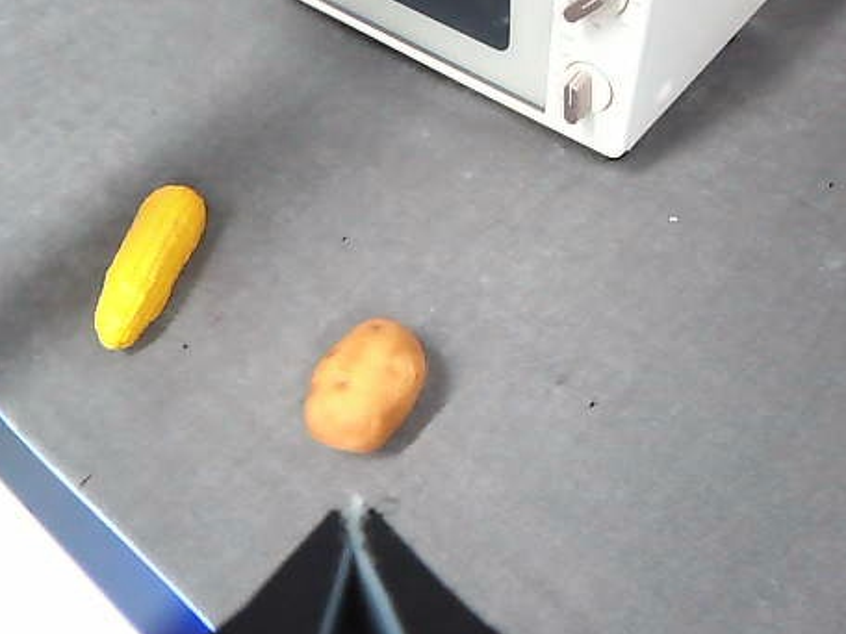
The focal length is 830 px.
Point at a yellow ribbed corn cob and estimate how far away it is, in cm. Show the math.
Position in the image: (162, 240)
Edge pixels: (107, 347), (187, 188)
Apparent size = sqrt((187 - 107)^2 + (347 - 188)^2) = 178 px
True size ≈ 12.8 cm
Depth = focal length * true size / apparent size = 830 * 12.8 / 178 = 59.7 cm
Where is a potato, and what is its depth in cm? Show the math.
Position in the image: (368, 380)
Edge pixels: (334, 447), (396, 322)
Apparent size = sqrt((396 - 334)^2 + (447 - 322)^2) = 140 px
True size ≈ 8.6 cm
Depth = focal length * true size / apparent size = 830 * 8.6 / 140 = 51.0 cm
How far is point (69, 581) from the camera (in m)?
0.510
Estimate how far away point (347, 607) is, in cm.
11.5
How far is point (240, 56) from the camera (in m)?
0.710
